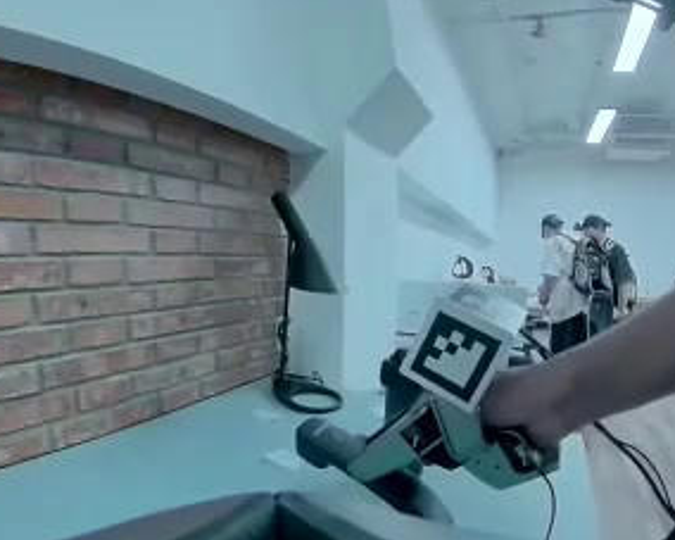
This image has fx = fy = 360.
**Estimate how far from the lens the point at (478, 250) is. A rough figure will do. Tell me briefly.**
479 cm.

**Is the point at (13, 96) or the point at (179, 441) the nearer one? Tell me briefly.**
That's the point at (13, 96).

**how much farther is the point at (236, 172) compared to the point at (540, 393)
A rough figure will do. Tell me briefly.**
It's 65 cm farther away.

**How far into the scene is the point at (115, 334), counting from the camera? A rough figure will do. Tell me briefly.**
That's 59 cm.

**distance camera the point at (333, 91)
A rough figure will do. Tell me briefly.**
99 cm or so.

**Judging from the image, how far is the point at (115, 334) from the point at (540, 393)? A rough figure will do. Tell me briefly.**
Around 67 cm.

